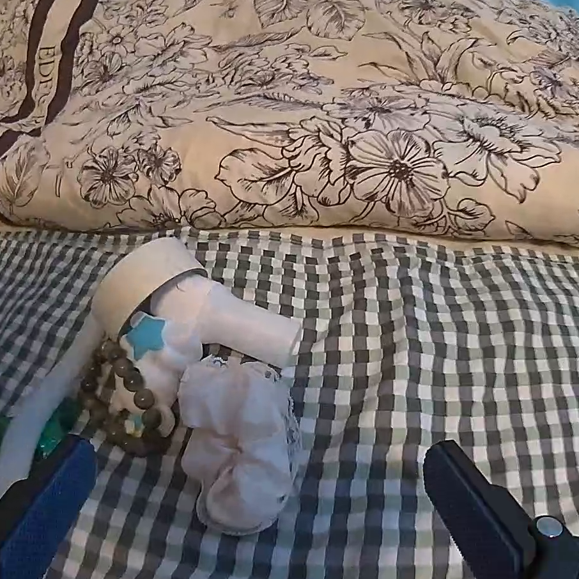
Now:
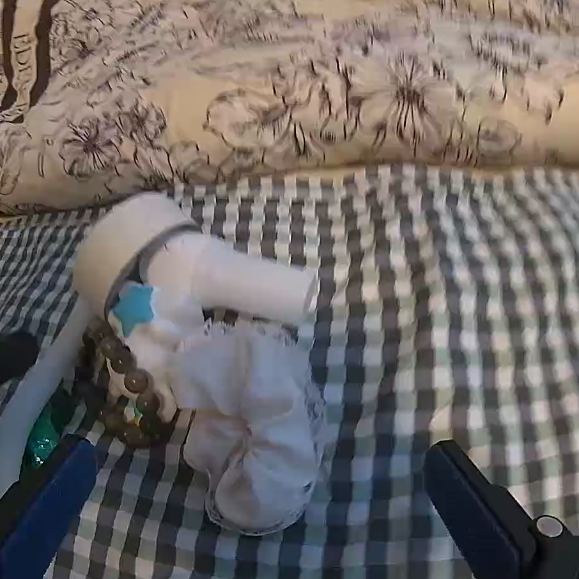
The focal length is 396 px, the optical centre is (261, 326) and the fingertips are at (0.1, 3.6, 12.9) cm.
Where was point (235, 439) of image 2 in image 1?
[227, 454]
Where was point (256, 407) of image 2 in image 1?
[247, 429]
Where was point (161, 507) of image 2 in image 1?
[155, 507]
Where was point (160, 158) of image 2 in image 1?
[171, 199]
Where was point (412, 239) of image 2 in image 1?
[386, 302]
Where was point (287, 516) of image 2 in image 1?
[265, 520]
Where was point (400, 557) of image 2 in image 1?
[354, 561]
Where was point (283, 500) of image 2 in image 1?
[264, 506]
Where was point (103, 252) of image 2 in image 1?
[127, 285]
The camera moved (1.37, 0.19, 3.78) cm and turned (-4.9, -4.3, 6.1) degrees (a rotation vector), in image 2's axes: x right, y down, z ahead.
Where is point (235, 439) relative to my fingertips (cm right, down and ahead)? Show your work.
Same point in image 1: (227, 454)
Lens distortion: small
Without the rotation = (227, 454) rotated by (4.9, 4.3, -6.1) degrees = (269, 419)
Disparity in x = 269 - 235 = 34 px
Pixels from centre = 269 - 261 = 8 px
Depth = (focal length · move right - pixels from centre · move ahead) / disparity = (396 · 1.37 - 8 · 3.78) / 34 = (542.52 - 30.24) / 34 = 512.28 / 34 = 15.1 cm
Right of the camera = (x - centre x) · depth / focal length = (235 - 261) · 15.1 / 396 = -1.0 cm
Down from the camera = (y - centre y) · depth / focal length = (439 - 326) · 15.1 / 396 = 4.3 cm
Offset = (right, down, depth) - fingertips = (-1.0, 4.3, 15.1) - (0.1, 3.6, 12.9) = (-1.1, 0.7, 2.2) cm
Is that point where the fingertips would close? no
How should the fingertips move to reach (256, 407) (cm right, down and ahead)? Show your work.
Same point in image 1: (247, 429)
Lens distortion: small
Without the rotation = (247, 429) rotated by (4.9, 4.3, -6.1) degrees = (286, 393)
Disparity in x = 286 - 256 = 30 px
Pixels from centre = 286 - 261 = 25 px
Depth = (focal length · move right - pixels from centre · move ahead) / disparity = (396 · 1.37 - 25 · 3.78) / 30 = (542.52 - 94.5) / 30 = 448.02 / 30 = 14.9 cm
Right of the camera = (x - centre x) · depth / focal length = (256 - 261) · 14.9 / 396 = -0.2 cm
Down from the camera = (y - centre y) · depth / focal length = (407 - 326) · 14.9 / 396 = 3.0 cm
Offset = (right, down, depth) - fingertips = (-0.2, 3.0, 14.9) - (0.1, 3.6, 12.9) = (-0.3, -0.6, 2.0) cm
Is that point where the fingertips would close? no
